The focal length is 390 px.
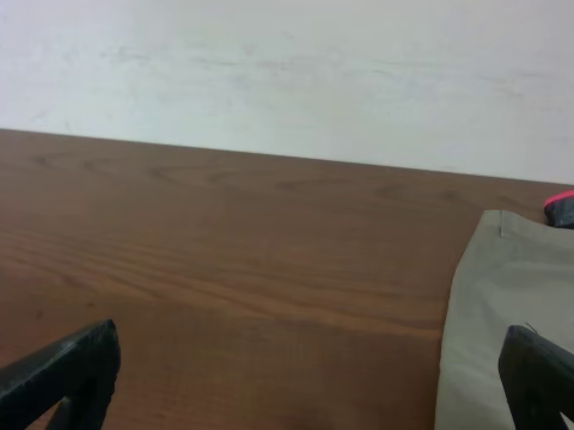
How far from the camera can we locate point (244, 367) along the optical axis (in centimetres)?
29.0

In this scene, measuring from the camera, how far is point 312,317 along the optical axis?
1.091 feet

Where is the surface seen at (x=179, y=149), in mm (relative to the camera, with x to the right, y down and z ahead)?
(-175, -107, 647)

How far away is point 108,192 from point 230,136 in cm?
20.6

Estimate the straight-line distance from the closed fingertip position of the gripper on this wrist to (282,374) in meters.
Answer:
0.207

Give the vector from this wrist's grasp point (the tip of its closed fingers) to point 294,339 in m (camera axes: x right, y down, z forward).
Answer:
(0.001, 0.066, 0.216)

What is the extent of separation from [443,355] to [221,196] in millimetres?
331

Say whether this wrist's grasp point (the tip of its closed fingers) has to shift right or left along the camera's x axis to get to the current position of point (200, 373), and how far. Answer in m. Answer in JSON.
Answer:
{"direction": "left", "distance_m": 0.068}

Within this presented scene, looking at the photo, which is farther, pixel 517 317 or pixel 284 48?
pixel 284 48

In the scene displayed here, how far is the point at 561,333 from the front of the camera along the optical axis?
290mm

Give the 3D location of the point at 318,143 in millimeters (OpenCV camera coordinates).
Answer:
(50, -111, 603)

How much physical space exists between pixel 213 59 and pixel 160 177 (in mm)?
191

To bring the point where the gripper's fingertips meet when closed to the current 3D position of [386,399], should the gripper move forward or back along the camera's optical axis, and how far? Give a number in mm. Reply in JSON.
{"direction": "forward", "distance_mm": 171}

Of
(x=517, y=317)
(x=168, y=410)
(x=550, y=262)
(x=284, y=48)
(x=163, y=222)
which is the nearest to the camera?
(x=168, y=410)

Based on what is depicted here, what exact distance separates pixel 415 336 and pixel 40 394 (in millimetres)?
292

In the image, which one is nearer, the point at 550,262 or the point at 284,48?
the point at 550,262

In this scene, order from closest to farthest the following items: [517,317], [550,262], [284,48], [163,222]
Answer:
1. [517,317]
2. [550,262]
3. [163,222]
4. [284,48]

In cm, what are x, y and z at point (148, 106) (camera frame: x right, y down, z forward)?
(-22.3, -17.6, 64.1)

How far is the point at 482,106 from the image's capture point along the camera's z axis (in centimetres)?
51.8

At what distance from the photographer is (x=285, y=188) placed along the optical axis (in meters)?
0.535

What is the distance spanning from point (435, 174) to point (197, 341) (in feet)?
1.383

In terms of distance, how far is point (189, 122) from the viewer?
2.093 ft

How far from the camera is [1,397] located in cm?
6.3

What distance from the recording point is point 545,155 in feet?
1.740

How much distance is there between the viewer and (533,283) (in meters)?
0.340

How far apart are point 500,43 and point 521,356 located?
51.7cm

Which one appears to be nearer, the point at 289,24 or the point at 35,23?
the point at 289,24
